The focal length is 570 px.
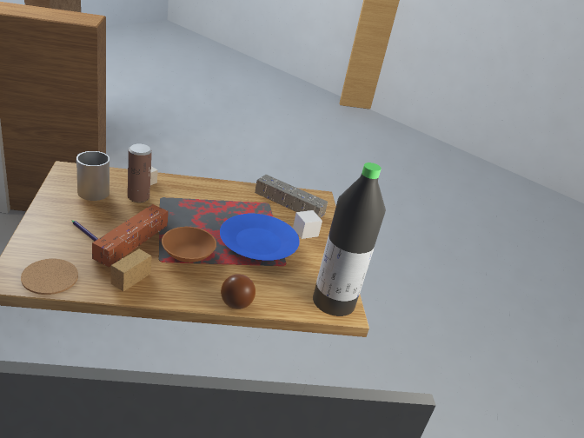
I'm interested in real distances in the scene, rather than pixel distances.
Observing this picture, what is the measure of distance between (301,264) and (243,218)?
0.186m

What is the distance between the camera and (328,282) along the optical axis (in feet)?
3.583

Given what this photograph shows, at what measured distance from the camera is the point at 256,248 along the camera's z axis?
4.120ft

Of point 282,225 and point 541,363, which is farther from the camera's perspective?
point 541,363

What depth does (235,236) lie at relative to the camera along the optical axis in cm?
127.7

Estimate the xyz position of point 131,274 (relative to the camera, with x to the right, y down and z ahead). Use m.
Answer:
(-0.307, 0.106, 1.067)

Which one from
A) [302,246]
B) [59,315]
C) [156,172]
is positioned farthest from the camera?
[59,315]

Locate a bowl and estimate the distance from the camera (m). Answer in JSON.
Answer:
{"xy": [189, 243], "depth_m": 1.224}

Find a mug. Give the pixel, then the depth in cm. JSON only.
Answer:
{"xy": [93, 176], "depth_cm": 127.3}

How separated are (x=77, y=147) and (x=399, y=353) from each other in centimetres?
147.0

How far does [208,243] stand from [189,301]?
0.575 ft

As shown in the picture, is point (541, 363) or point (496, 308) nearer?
point (541, 363)

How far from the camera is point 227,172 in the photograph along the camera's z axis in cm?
296.5

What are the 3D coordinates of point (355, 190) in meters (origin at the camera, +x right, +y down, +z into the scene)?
(0.112, -0.050, 1.004)

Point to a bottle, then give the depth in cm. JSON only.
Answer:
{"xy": [350, 244], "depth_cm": 103.2}

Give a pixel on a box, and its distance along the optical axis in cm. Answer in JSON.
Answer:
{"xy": [289, 195], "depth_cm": 141.4}

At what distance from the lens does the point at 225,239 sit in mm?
1241

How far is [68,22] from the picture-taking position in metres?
1.966

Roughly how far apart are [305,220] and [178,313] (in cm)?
39.5

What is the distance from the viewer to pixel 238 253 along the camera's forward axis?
120.3 cm

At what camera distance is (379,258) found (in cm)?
254.6
